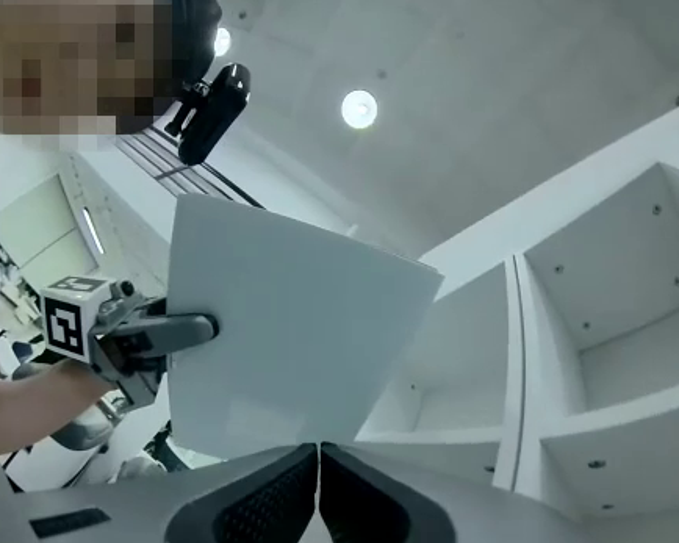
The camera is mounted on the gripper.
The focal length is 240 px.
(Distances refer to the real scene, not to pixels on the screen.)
Let me check the distance from the point at (x=488, y=345) to the point at (x=199, y=282).
53.5 cm
Which is nearest the camera out of the point at (x=488, y=345) and the point at (x=205, y=370)?
The point at (x=205, y=370)
camera to the point at (x=199, y=282) distance pls
18.8 cm
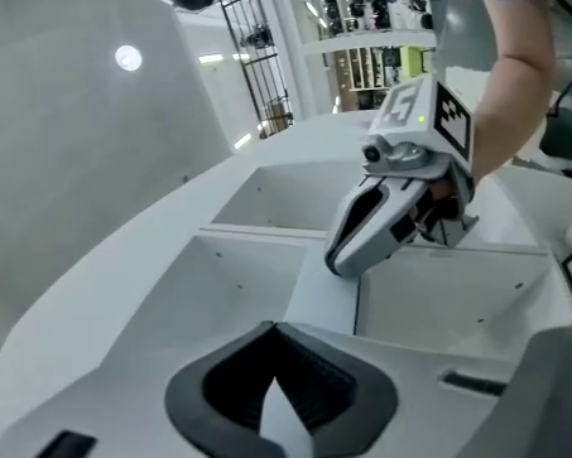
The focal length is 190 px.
Let me check the distance from the point at (x=446, y=170) to the point at (x=280, y=304).
41.2 cm
Which is nearest the camera out of the point at (x=446, y=170) and the point at (x=186, y=110)?
The point at (x=446, y=170)
camera to the point at (x=100, y=192) distance pls
255.4 cm
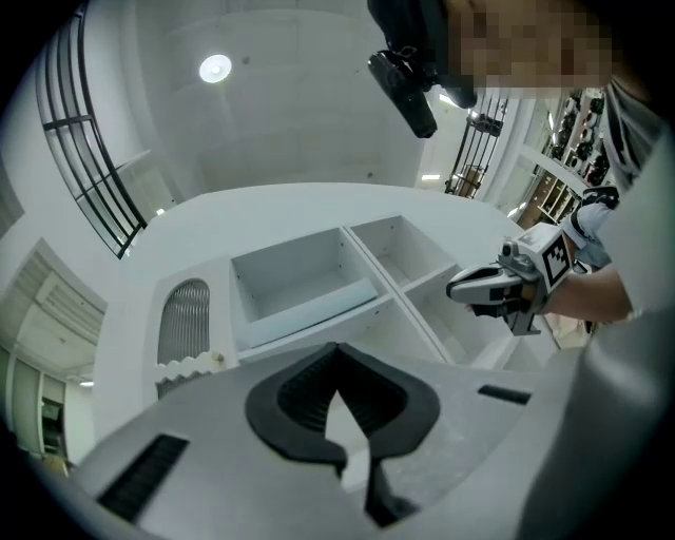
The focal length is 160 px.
Let me check the distance from the point at (x=432, y=217) to the point at (x=404, y=162).
408.6 cm
Which is nearest the camera out of the point at (x=432, y=217) and the point at (x=367, y=124)?
The point at (x=432, y=217)
camera to the point at (x=247, y=352) distance pls
28.7 cm
